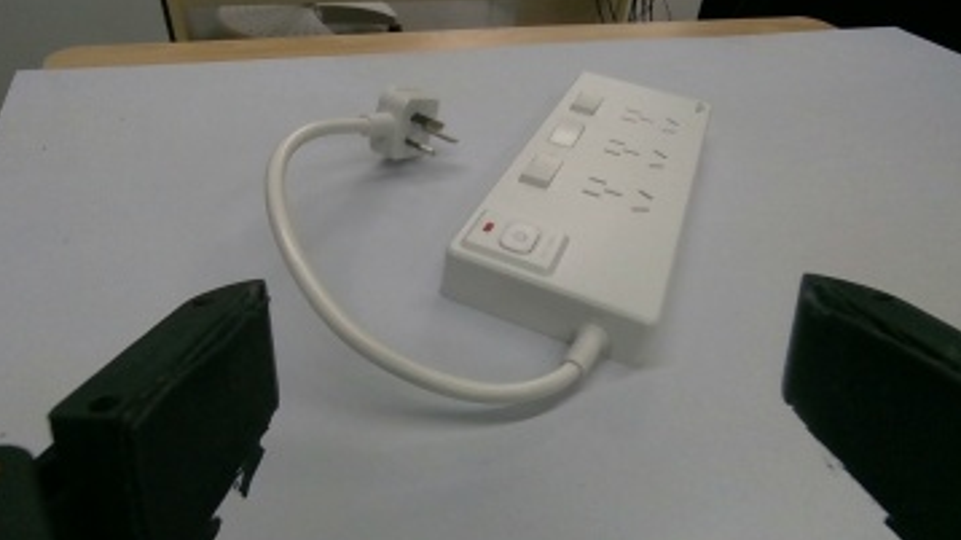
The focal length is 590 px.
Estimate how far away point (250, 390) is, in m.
0.081
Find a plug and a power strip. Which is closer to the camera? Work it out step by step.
Plug: at (406, 124), depth ≈ 30.0 cm
Power strip: at (565, 248), depth ≈ 24.1 cm
Depths: 24.1 < 30.0
Answer: power strip
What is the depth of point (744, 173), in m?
0.352
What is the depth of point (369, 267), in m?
0.257
